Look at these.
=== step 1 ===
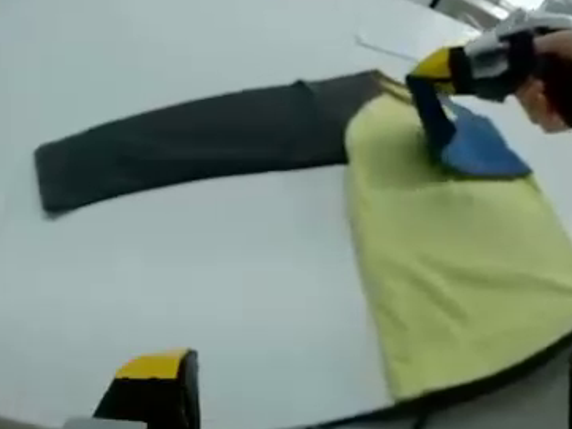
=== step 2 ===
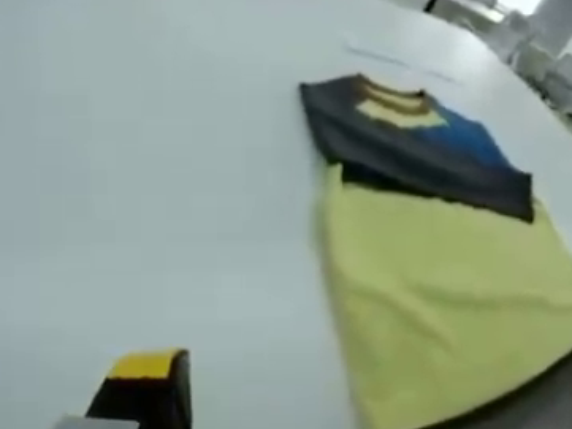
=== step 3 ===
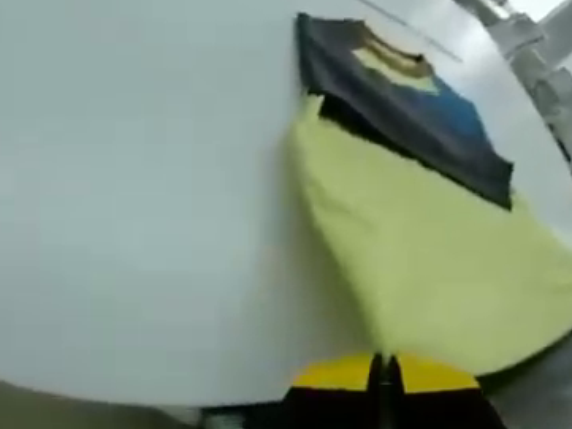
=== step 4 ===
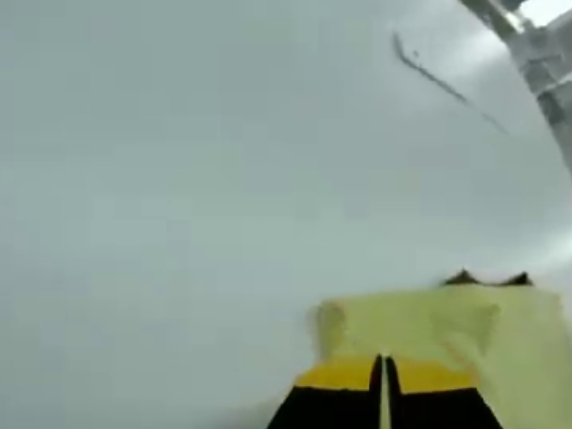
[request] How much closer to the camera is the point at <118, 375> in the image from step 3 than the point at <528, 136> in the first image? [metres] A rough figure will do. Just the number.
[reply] 0.40
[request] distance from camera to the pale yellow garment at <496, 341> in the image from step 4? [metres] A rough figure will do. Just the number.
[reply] 0.21
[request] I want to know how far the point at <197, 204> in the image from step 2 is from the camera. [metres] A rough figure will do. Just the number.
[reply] 0.27
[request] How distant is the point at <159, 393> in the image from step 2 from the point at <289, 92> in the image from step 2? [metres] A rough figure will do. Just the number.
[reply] 0.39
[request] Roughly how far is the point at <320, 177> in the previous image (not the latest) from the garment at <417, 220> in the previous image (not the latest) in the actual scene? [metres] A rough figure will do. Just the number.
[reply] 0.09
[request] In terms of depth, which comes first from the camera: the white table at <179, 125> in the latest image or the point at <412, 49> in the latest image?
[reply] white table at <179, 125> in the latest image
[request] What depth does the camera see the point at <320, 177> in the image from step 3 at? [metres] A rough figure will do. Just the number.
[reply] 0.24
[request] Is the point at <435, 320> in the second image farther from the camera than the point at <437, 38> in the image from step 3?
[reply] nope
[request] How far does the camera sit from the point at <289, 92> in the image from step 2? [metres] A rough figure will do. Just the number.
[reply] 0.41
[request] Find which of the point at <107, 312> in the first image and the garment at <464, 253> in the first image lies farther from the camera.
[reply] garment at <464, 253> in the first image
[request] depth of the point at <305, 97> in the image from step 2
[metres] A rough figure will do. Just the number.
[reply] 0.40
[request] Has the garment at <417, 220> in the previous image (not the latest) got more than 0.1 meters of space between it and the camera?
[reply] yep
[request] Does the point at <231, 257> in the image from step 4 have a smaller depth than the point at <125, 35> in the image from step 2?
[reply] yep
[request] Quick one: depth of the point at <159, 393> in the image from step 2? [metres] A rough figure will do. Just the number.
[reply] 0.08
